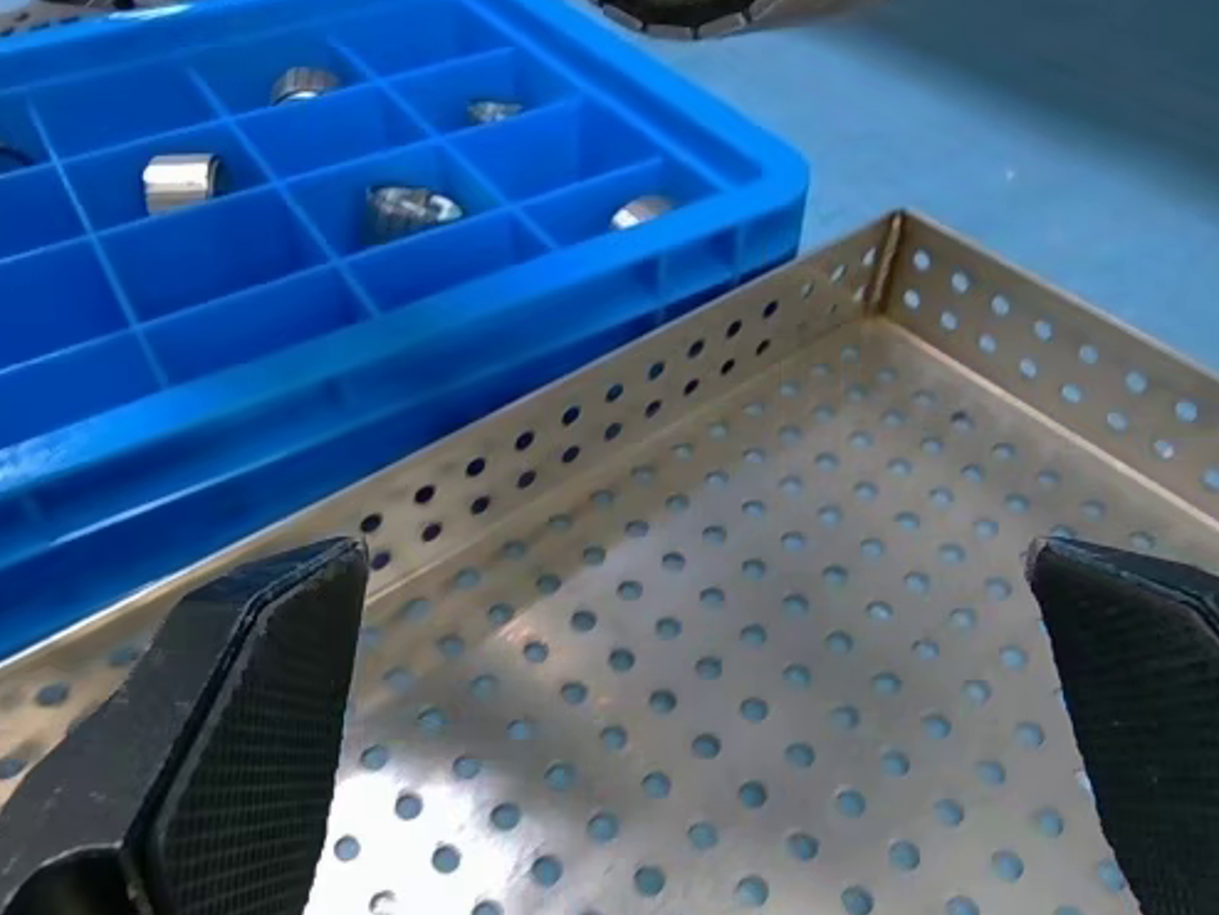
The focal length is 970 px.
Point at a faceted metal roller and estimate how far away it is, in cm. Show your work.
Pixel: (176, 179)
Edges: (144, 189), (222, 167)
Span in the image = sqrt((222 - 144)^2 + (189 - 167)^2) = 81 px
True span ≈ 2.5 cm
Distance from the camera = focal length * true span / span in the image = 970 * 2.5 / 81 = 29.9 cm
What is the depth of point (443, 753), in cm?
21.3
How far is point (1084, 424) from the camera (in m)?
0.280
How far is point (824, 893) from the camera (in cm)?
19.3
